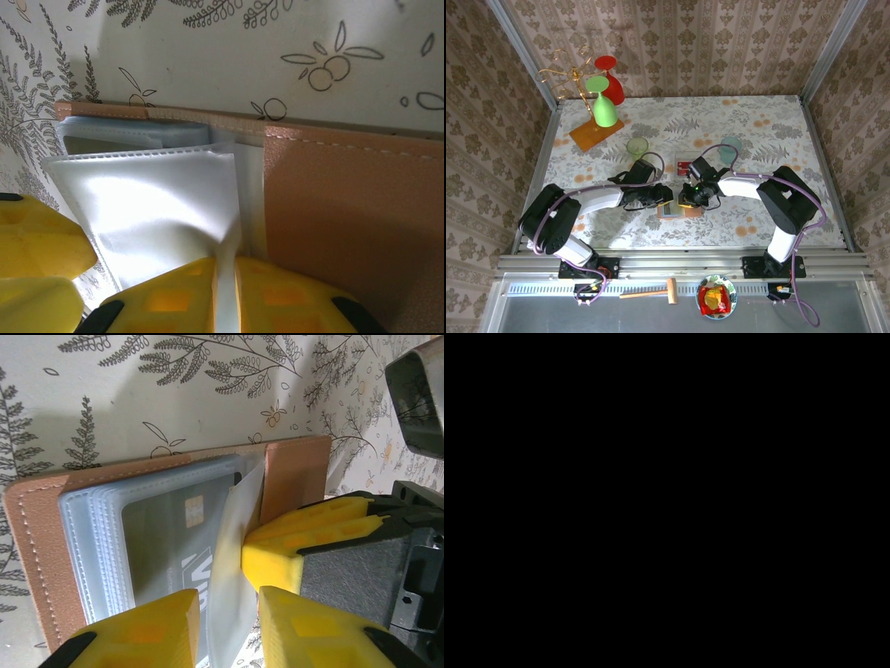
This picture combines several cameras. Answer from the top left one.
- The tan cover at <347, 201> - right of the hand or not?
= yep
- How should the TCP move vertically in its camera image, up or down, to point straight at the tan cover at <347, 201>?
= up
